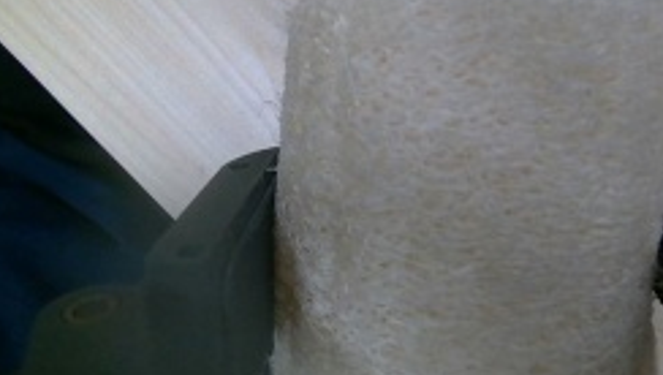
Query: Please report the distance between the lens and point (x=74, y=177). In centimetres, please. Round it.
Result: 32 cm
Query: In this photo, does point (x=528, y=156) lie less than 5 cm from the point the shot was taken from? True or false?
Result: false
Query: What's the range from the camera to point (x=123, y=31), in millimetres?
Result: 205 mm
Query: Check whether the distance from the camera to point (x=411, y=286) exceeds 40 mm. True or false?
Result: true
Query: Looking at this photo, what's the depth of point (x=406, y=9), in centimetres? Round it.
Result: 7 cm
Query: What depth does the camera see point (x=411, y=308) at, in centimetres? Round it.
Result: 7 cm
